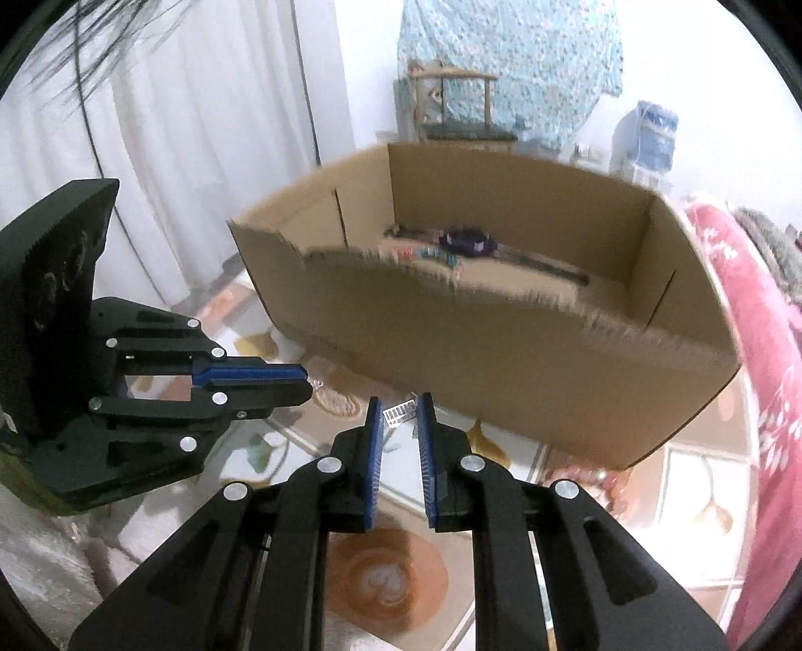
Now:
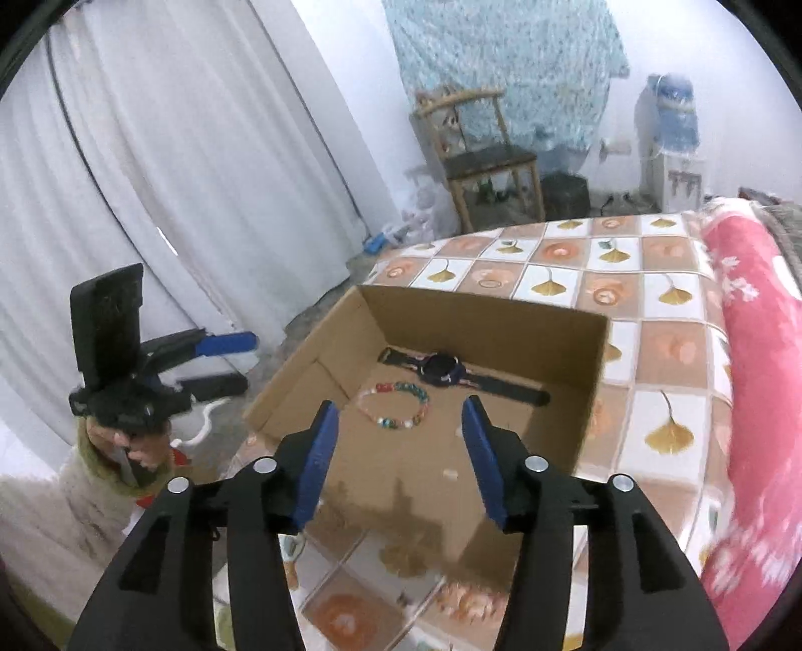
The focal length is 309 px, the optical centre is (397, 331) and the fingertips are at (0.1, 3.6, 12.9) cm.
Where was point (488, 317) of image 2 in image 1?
[531, 185]
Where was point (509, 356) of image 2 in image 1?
[549, 233]
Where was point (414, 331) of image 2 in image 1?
[437, 204]
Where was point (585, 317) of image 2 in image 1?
[638, 193]
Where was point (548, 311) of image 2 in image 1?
[600, 182]
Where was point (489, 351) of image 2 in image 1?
[524, 230]
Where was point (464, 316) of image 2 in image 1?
[503, 183]
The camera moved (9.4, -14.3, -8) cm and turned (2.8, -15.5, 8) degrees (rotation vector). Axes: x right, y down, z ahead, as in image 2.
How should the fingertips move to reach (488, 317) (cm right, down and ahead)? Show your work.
Match in image 1: (531, 185)
Lens distortion: too large to triangulate
Depth by eye ≈ 29.4 cm
Right of the camera ≈ 9.0 cm
Down from the camera ≈ -1.4 cm
From the fingertips = (right, down, depth) − fingertips = (9.0, -1.4, 29.4) − (0.1, 3.6, 12.9) = (8.9, -5.0, 16.5) cm
Between the fingers? no
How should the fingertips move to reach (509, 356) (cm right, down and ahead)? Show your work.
Match in image 1: (549, 233)
Lens distortion: too large to triangulate
Depth by eye ≈ 31.6 cm
Right of the camera ≈ 12.1 cm
Down from the camera ≈ 2.7 cm
From the fingertips = (right, down, depth) − fingertips = (12.1, 2.7, 31.6) − (0.1, 3.6, 12.9) = (12.0, -0.9, 18.7) cm
Between the fingers? no
